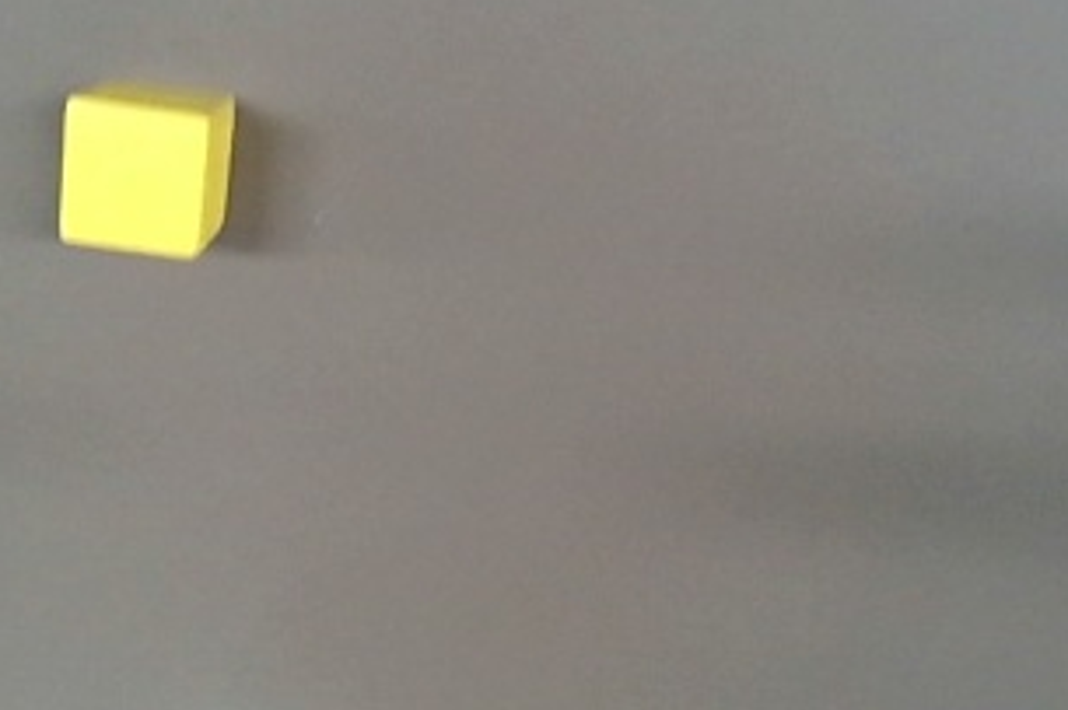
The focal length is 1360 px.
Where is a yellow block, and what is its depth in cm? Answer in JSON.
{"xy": [148, 145], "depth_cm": 45.5}
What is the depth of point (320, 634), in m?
0.564
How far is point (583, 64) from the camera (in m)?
0.486
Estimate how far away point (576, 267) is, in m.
0.509
